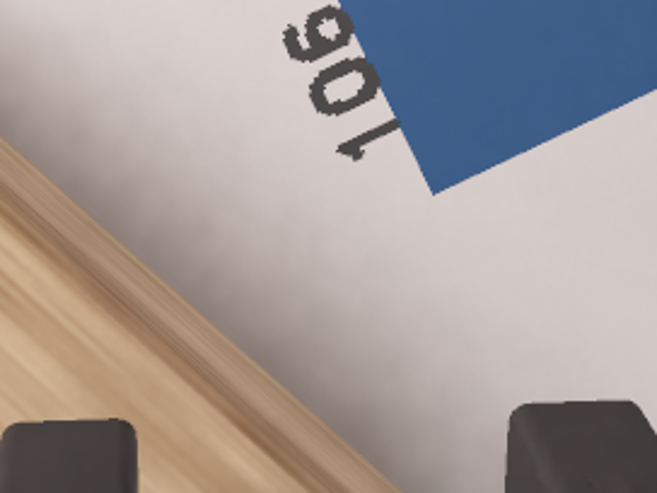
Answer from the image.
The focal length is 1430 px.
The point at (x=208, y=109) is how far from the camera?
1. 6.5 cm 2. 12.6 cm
2.

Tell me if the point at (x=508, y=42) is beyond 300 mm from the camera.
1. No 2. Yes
1.

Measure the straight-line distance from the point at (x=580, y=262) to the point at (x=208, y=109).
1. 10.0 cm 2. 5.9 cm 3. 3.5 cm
3.

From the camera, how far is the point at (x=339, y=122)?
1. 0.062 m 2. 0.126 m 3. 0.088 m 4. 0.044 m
2.

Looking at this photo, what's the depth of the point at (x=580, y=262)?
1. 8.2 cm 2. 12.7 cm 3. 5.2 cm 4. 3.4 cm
2.

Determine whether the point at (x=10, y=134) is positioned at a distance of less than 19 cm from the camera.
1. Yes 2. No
1.

